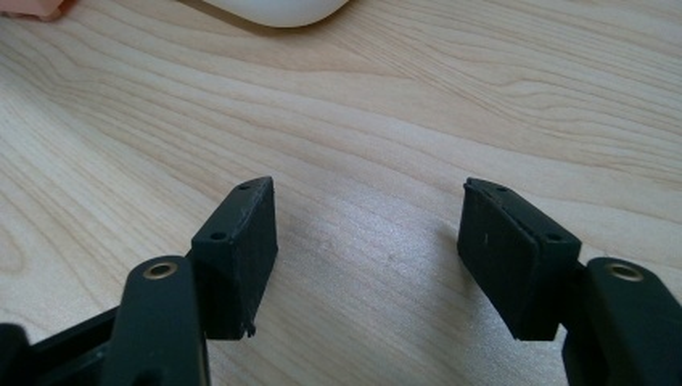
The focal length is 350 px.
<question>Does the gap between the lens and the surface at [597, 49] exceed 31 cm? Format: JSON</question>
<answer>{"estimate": false}</answer>
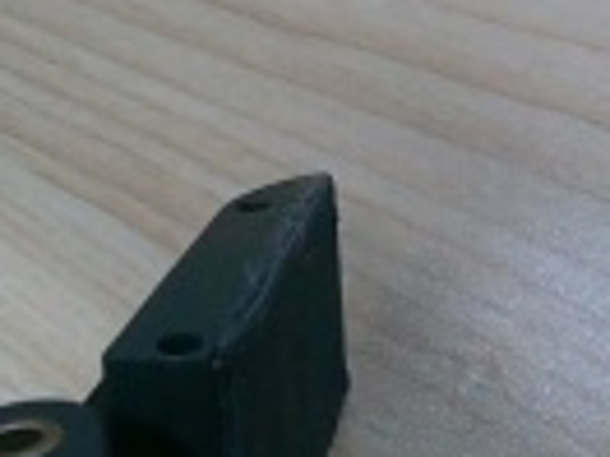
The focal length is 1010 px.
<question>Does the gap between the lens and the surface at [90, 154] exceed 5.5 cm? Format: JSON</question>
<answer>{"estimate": true}</answer>
